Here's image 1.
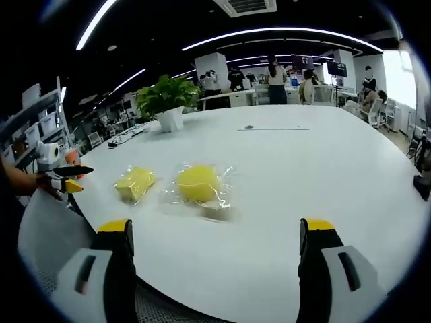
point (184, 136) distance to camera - 67.2 cm
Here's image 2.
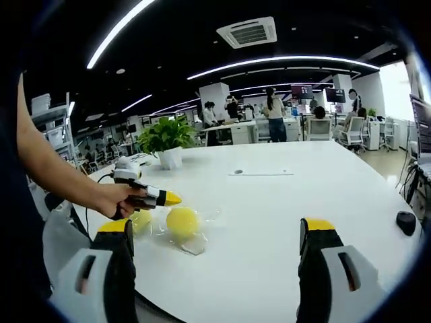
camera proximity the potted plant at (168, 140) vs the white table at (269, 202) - the white table
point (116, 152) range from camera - 488.5 cm
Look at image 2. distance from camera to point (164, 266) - 22.1 cm
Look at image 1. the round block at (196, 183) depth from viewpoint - 24.3 cm
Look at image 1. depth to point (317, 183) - 22.2 cm
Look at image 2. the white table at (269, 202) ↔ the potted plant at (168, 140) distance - 65.1 cm
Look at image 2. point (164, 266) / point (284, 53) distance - 437.1 cm
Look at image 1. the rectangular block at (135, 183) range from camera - 28.8 cm
